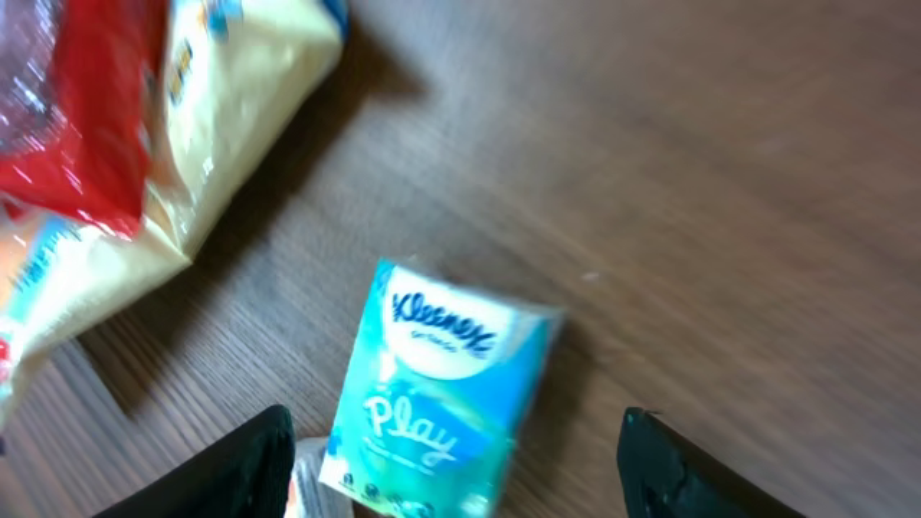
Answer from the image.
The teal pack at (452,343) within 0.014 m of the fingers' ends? nope
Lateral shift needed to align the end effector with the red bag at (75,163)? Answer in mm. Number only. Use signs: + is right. -114
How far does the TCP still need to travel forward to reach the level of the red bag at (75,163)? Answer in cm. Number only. 6.4
